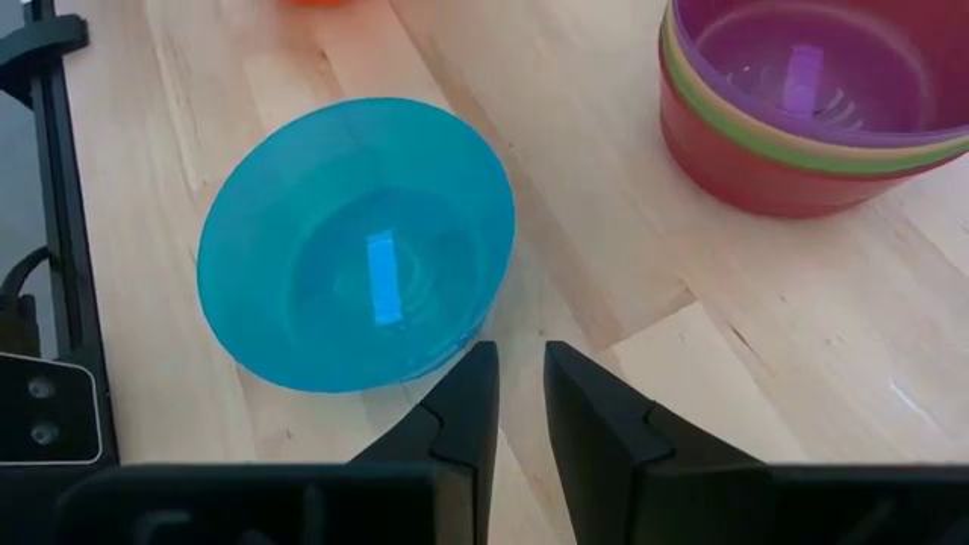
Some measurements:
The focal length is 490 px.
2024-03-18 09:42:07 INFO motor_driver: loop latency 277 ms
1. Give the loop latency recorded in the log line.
277 ms
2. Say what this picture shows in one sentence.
A black gripper is held over a light wooden surface with a blue bowl on the left and a stack of colourful bowls at the upper right.
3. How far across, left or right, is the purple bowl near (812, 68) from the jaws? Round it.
6in to the right
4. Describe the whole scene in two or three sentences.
A light wooden surface holds a single blue bowl, with a nested stack of bowls in purple, green and red at the upper right. Two black gripper jaws reach in from the bottom edge, with nothing held between them. A dark frame-like structure runs along the left edge, and a bit of something orange shows at the top.
